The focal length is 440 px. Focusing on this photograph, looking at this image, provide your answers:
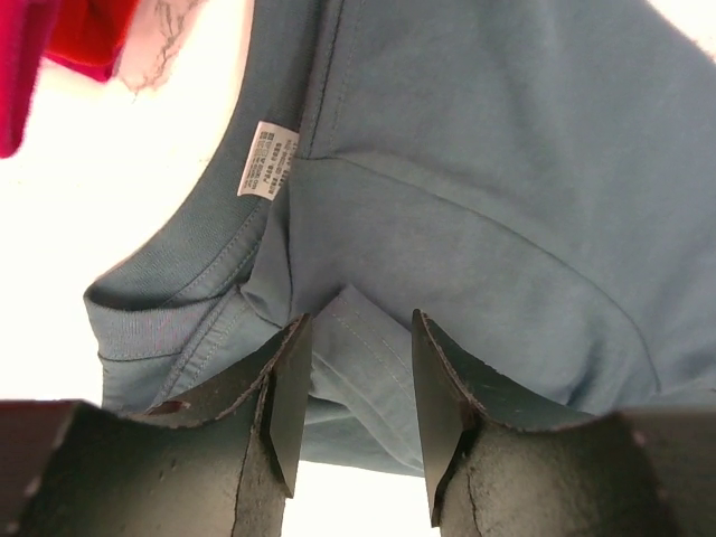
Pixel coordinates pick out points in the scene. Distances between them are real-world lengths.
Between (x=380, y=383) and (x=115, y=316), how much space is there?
102mm

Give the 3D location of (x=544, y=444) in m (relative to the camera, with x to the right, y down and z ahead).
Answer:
(0.018, 0.017, 0.043)

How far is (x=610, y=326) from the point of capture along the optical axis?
23.3 cm

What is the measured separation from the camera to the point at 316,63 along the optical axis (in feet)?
0.478

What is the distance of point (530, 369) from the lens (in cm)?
23.3

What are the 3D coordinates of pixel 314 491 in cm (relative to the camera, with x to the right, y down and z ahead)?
(-2.7, 11.9, 23.5)

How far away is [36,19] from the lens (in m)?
0.070

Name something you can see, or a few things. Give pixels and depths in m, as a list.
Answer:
- white neck label [270,159]: 0.159 m
- shirt [503,168]: 0.182 m

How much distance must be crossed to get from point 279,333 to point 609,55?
167 mm

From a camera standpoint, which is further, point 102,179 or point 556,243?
point 556,243

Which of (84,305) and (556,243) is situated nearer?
(84,305)

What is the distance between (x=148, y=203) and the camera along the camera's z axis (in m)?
0.156

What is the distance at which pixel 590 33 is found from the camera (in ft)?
0.548

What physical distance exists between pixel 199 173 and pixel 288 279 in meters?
0.051

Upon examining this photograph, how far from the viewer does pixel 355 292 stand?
0.174 meters

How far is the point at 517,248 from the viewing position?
199 mm

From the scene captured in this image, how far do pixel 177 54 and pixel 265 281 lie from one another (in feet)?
0.272

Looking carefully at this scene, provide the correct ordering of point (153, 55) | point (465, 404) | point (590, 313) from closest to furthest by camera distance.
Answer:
point (465, 404)
point (153, 55)
point (590, 313)
